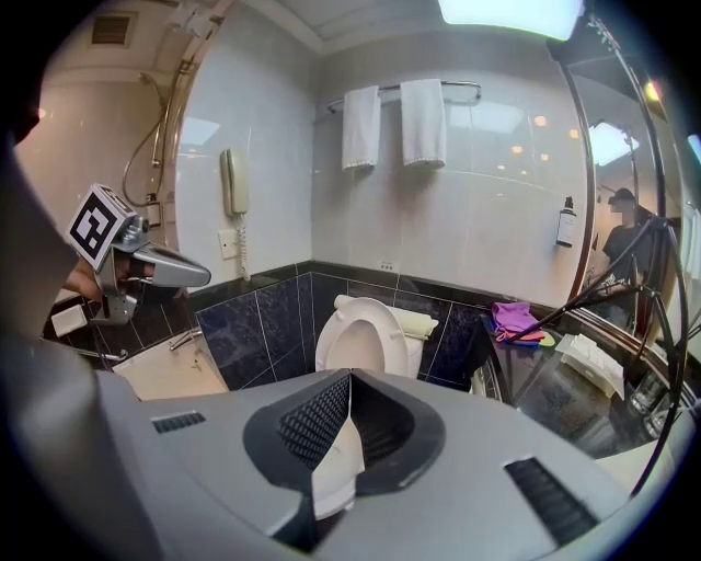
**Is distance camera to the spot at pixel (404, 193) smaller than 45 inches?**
yes

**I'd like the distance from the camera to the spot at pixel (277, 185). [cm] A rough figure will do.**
It's about 57 centimeters away.

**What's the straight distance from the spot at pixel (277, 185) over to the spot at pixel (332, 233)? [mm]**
~317 millimeters

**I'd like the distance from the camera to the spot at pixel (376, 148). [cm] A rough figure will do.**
Looks like 49 centimeters.

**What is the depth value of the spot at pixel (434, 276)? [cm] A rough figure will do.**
59 centimeters or so.

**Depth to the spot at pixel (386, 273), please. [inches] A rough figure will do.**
The spot at pixel (386, 273) sits about 27 inches away.

